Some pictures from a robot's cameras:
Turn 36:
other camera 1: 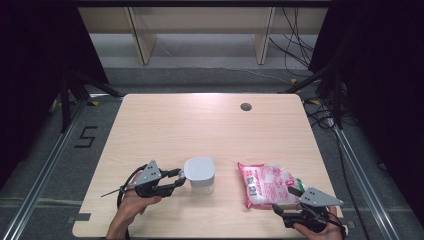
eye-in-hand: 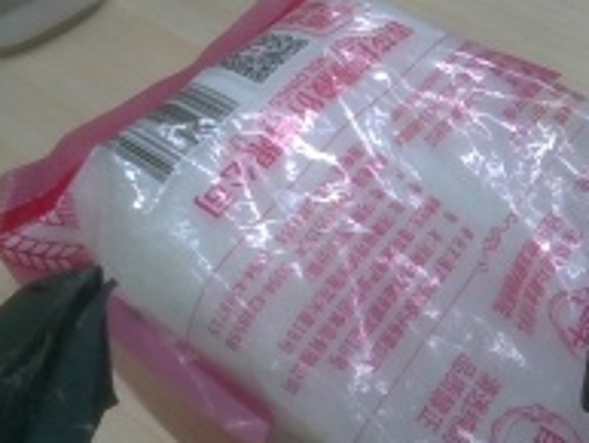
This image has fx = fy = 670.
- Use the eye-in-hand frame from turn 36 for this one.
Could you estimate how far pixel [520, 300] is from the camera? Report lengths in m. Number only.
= 0.144
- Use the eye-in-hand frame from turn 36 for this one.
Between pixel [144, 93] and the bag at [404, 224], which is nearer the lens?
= bag at [404, 224]
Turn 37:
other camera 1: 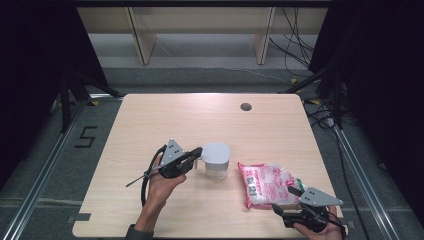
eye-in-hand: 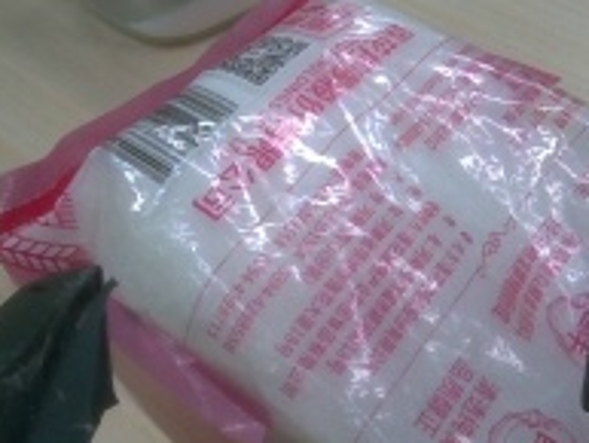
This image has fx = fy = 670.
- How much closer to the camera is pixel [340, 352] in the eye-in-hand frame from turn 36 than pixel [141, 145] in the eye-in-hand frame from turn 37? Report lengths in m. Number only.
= 0.024
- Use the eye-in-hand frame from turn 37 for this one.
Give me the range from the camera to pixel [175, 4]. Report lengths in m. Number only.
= 0.250
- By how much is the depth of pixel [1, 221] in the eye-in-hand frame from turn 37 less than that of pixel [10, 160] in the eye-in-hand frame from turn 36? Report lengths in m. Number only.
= 0.064
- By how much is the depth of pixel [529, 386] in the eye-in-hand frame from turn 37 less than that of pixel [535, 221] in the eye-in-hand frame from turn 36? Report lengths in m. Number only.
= 0.025
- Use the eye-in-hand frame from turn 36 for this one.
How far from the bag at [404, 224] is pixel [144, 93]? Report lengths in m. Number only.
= 0.074
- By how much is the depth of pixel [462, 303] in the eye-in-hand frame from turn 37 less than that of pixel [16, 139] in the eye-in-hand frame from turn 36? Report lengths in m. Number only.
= 0.087
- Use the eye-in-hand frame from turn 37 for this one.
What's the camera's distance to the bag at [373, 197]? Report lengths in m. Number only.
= 0.149
